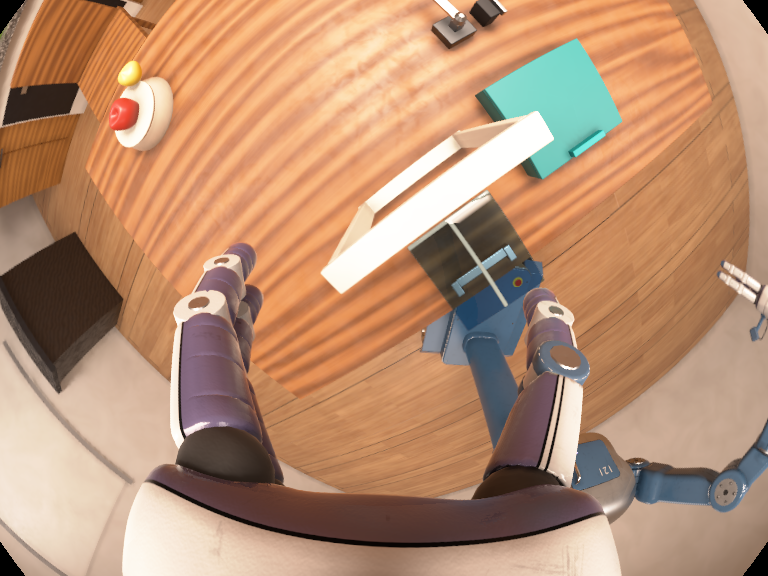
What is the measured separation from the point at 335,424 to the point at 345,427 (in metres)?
0.087

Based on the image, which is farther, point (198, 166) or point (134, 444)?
point (134, 444)

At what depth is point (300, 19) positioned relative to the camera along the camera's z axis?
1.040 feet

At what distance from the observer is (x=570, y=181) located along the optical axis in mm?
442

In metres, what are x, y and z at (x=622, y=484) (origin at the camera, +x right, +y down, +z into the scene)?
(0.531, 0.437, 0.337)

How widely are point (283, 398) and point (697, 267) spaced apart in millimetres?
3679

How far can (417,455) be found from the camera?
2.278 m

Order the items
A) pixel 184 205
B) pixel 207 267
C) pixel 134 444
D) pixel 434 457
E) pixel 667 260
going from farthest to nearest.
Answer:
pixel 434 457
pixel 134 444
pixel 667 260
pixel 184 205
pixel 207 267

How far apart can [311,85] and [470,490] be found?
3859 mm

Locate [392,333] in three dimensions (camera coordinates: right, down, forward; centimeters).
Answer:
(1.9, 10.3, 62.3)

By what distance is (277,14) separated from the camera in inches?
12.08

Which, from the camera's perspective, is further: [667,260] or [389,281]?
[667,260]

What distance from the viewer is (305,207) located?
49.4 centimetres

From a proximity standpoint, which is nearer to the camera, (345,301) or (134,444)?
(345,301)

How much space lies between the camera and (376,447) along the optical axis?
221.6 centimetres

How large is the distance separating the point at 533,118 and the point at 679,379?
3.648 metres

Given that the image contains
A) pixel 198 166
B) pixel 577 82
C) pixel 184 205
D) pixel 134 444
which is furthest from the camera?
pixel 134 444

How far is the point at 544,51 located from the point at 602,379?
8.275 ft

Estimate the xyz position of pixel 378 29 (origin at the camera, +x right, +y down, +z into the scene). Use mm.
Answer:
(-10, -448, 332)

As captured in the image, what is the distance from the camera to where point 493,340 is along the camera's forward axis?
47.13 inches

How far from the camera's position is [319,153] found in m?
0.446

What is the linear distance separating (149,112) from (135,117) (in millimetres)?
38

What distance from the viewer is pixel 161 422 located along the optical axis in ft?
5.588
